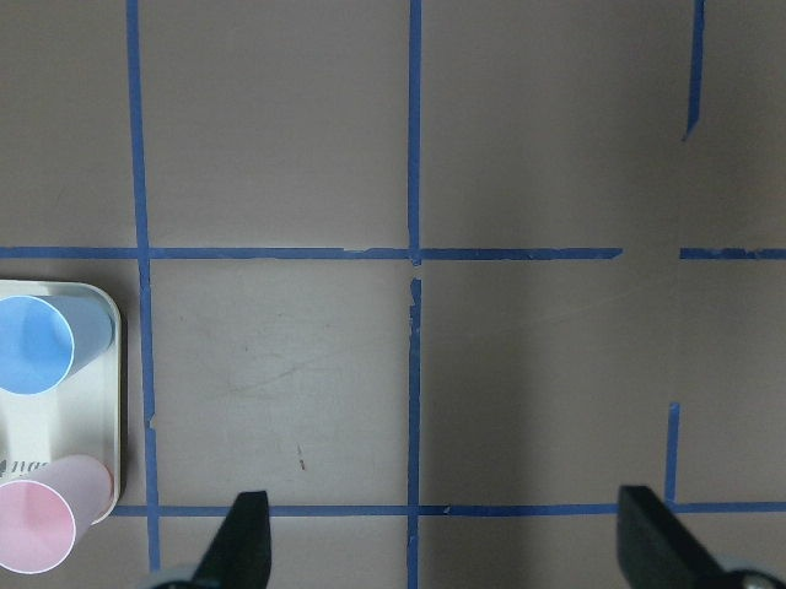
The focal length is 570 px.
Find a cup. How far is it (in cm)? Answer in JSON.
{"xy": [50, 506], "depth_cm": 48.9}
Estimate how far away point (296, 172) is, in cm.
49.9
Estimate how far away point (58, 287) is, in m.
0.50
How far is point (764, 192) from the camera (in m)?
0.51
